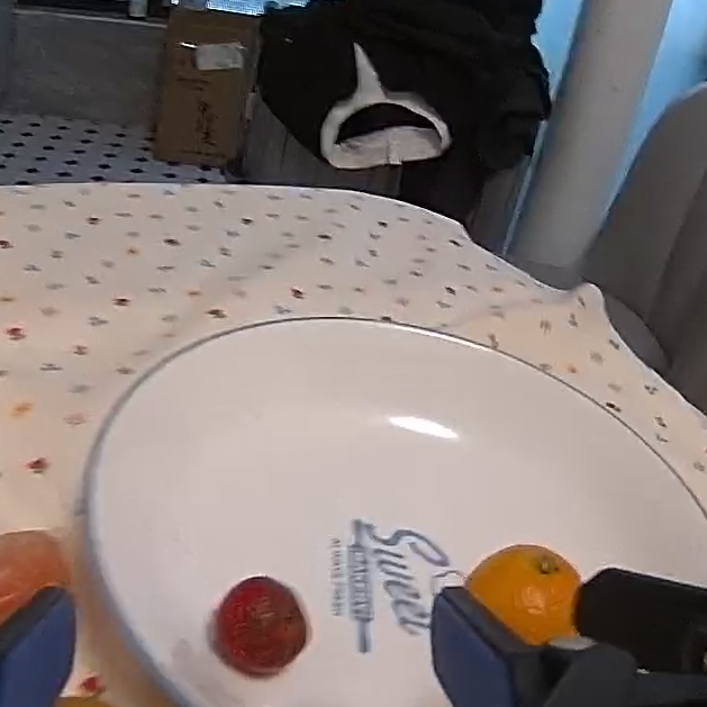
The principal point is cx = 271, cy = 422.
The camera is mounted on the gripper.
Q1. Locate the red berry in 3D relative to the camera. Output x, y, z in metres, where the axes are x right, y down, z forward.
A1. [0.002, 0.059, 0.215]

